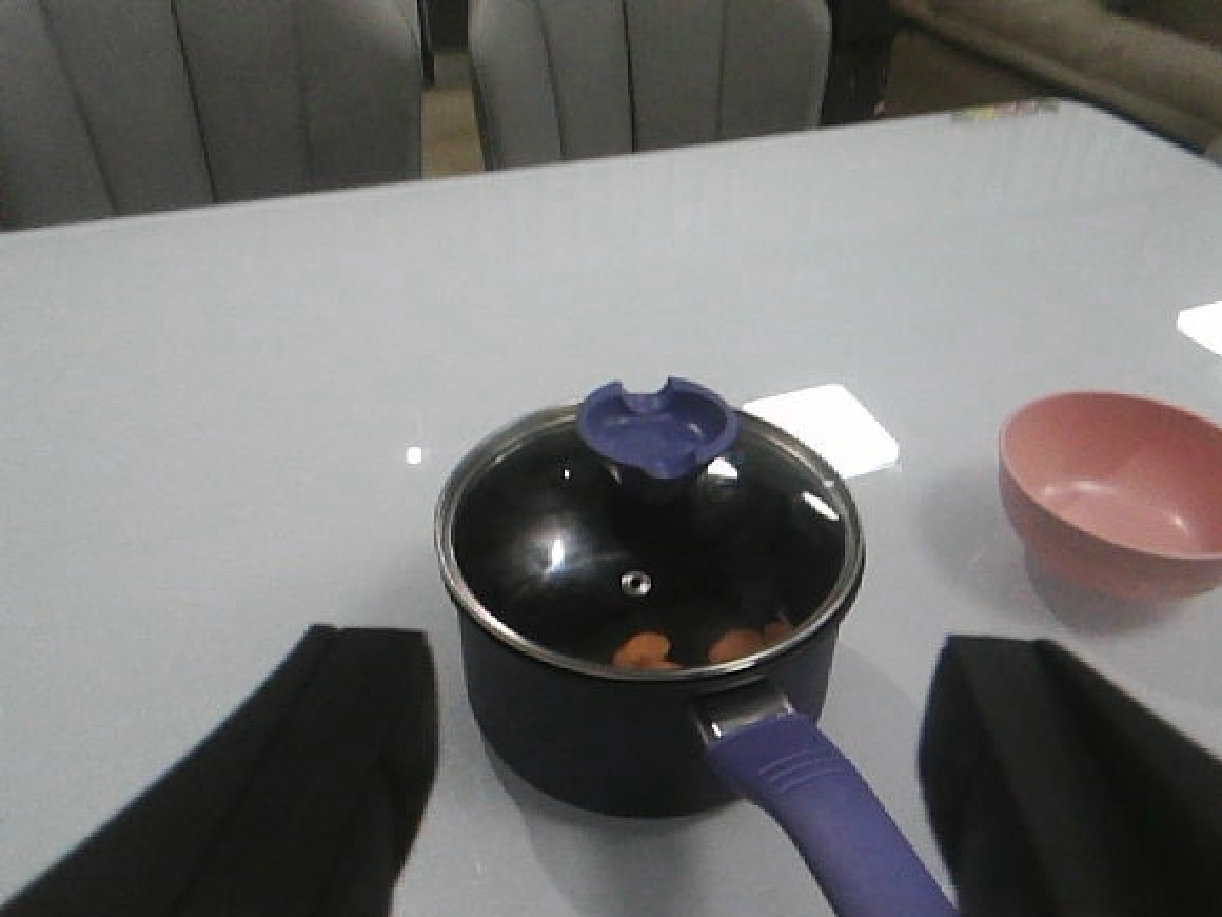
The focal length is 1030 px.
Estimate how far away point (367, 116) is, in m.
1.228
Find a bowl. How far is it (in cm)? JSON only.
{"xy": [1134, 496], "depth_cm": 54.8}
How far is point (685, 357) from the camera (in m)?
0.686
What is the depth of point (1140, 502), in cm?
54.5
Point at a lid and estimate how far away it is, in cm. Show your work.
Position in the image: (643, 511)
Edges: (437, 529), (858, 529)
Span in pixels = 858 - 437 = 421 px
True span ≈ 16.6 cm
Distance from the camera = focal length * true span / span in pixels = 1030 * 16.6 / 421 = 40.6 cm
